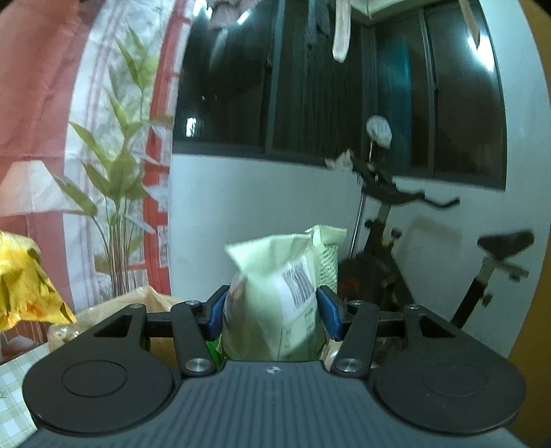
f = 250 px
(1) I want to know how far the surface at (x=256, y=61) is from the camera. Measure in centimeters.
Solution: 130.4 centimeters
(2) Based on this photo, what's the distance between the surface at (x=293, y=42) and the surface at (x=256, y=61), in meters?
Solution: 0.319 meters
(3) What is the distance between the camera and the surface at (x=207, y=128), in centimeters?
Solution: 126.3 centimeters
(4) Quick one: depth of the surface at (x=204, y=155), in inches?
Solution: 44.6 inches
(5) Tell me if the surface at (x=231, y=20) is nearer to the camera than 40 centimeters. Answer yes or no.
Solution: no
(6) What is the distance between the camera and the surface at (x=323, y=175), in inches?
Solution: 57.0 inches
